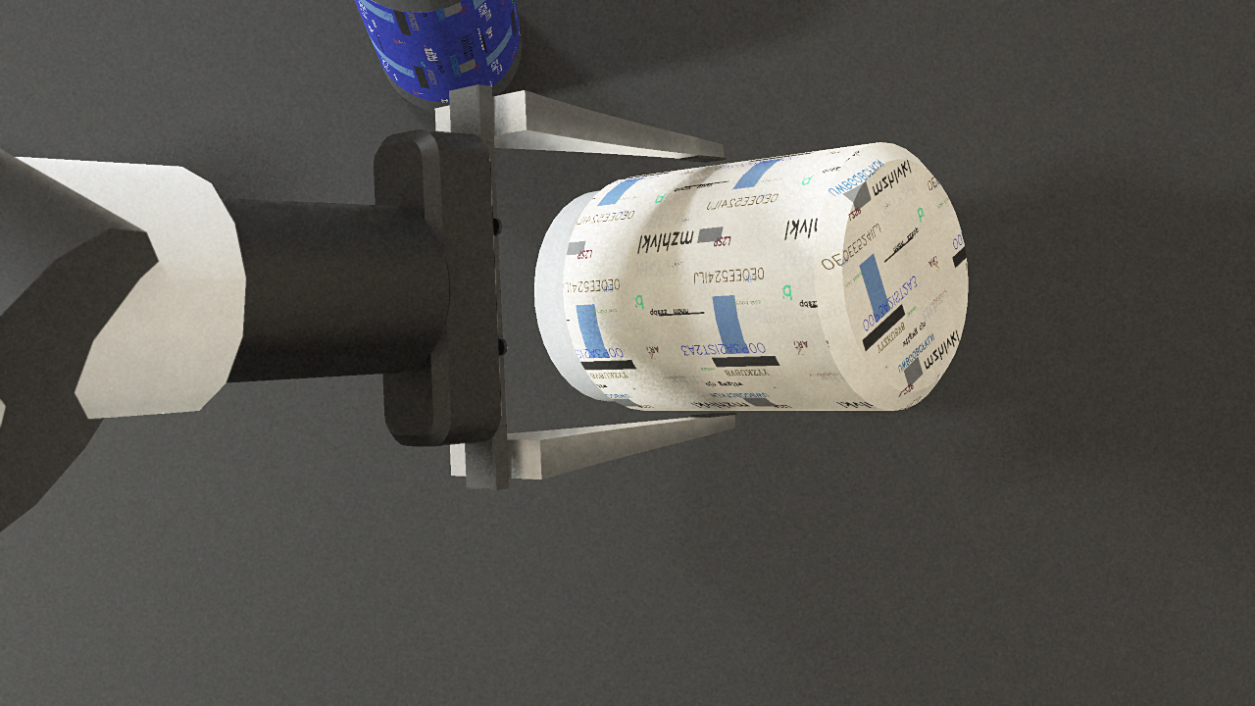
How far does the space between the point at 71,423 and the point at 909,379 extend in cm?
26.1

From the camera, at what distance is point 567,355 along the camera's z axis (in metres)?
0.55

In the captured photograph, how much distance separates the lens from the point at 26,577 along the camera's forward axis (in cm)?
63.5

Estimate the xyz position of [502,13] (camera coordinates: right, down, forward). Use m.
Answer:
(-0.049, -0.134, 0.604)

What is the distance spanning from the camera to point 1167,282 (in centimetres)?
66.1

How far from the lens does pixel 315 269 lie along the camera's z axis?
373 mm

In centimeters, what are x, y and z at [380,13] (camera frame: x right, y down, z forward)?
(-9.1, -12.6, 56.8)

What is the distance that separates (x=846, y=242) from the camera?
18.27 inches

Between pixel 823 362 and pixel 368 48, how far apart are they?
30.2 cm

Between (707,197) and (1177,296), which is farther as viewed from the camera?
(1177,296)

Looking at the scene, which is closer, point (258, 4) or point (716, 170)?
point (716, 170)

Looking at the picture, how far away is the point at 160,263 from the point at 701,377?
0.22 m

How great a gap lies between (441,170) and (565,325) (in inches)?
5.36

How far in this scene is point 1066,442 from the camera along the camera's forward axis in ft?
2.13

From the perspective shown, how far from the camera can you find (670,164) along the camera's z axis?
66.8cm

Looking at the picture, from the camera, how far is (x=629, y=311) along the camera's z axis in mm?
514

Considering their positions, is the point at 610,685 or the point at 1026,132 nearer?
the point at 610,685

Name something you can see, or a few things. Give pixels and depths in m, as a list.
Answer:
- jar [758, 285]: 0.476 m
